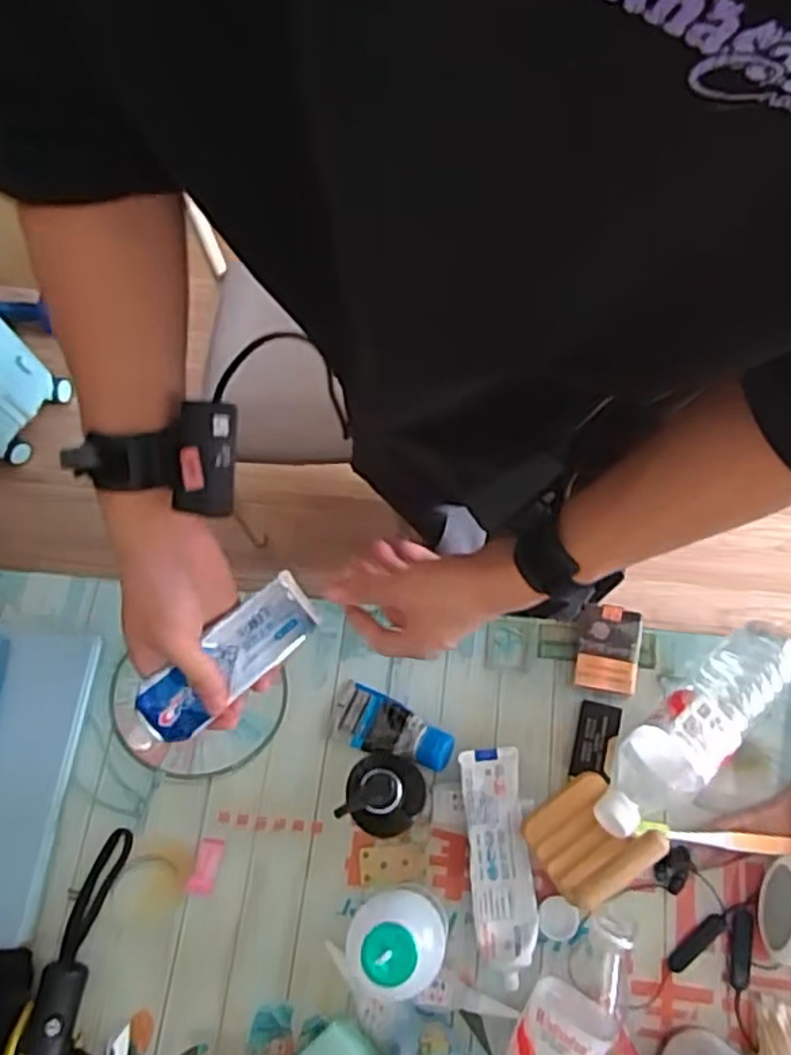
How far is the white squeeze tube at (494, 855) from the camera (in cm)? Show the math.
Edge pixels: (489, 749), (512, 992)
True size: about 20.3 cm
Size in pixels = sqrt((512 - 489)^2 + (992 - 749)^2) = 244 px
Focal length: about 770 px
Depth = focal length * true size / size in pixels = 770 * 20.3 / 244 = 64.1 cm
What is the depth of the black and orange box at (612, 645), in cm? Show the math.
Edge pixels: (607, 604), (607, 695)
True size: about 8.3 cm
Size in pixels = 695 - 604 = 91 px
Depth = focal length * true size / size in pixels = 770 * 8.3 / 91 = 70.2 cm
